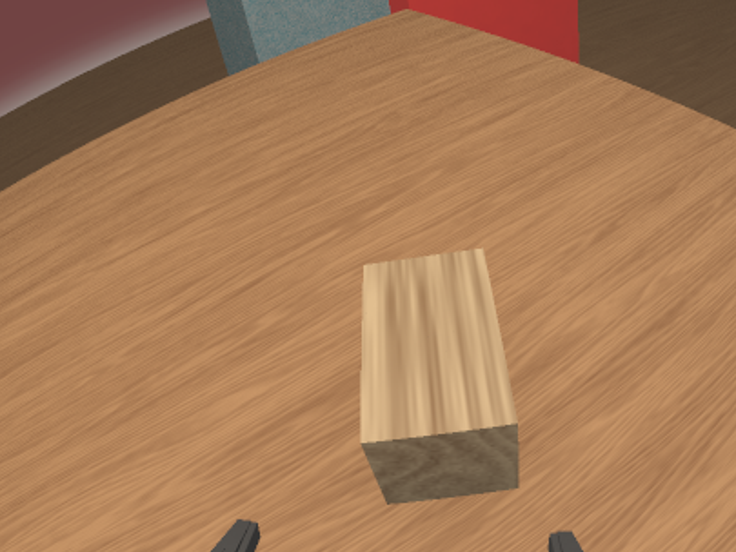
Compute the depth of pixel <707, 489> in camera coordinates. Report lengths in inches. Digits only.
9.0
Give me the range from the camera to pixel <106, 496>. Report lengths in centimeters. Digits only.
29.5
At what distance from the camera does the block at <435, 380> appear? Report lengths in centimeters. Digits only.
24.2
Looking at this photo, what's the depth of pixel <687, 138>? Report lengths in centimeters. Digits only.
43.4
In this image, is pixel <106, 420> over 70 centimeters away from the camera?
no
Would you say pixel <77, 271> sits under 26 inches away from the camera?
yes
